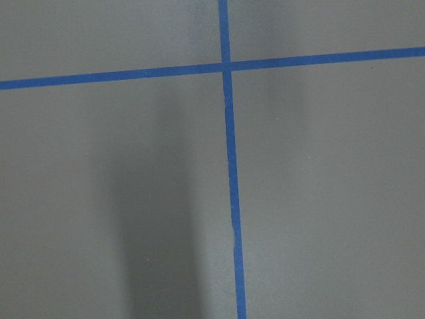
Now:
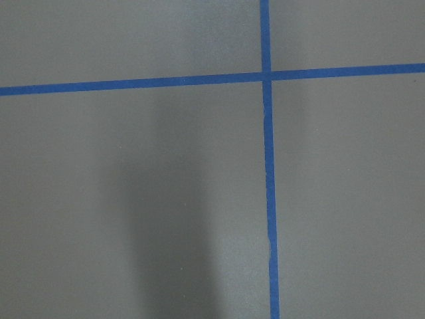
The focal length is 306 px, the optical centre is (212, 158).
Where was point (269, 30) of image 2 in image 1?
[228, 20]
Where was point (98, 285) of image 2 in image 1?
[67, 276]
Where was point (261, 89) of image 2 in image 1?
[222, 79]
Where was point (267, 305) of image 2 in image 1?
[232, 292]
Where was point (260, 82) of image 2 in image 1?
[220, 72]
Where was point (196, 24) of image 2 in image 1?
[156, 16]
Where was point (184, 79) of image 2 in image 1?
[146, 71]
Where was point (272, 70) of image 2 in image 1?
[232, 60]
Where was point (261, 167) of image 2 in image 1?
[223, 157]
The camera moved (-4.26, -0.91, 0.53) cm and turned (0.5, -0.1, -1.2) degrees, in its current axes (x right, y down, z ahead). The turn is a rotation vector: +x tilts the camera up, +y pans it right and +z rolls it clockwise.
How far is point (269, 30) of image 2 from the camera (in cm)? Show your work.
Match in image 1: (228, 20)
Lens distortion: small
Corrected for the turn = (228, 20) rotated by (-0.5, 0.1, 1.2) degrees = (231, 24)
Shift in x = 231 - 269 = -38 px
Pixels from centre = 231 - 212 = 19 px
Depth = (focal length * move right - pixels from centre * move ahead) / shift = (306 * (-4.26) - 19 * 0.53) / (-38) = (-1303.56 - 10.07) / (-38) = -1313.63 / (-38) = 34.6 cm
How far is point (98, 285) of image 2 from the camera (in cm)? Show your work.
Match in image 1: (67, 276)
Lens distortion: small
Corrected for the turn = (67, 276) rotated by (-0.5, 0.1, 1.2) degrees = (65, 276)
Shift in x = 65 - 98 = -33 px
Pixels from centre = 65 - 212 = -147 px
Depth = (focal length * move right - pixels from centre * move ahead) / shift = (306 * (-4.26) - (-147) * 0.53) / (-33) = (-1303.56 - (-77.91)) / (-33) = -1225.65 / (-33) = 37.1 cm
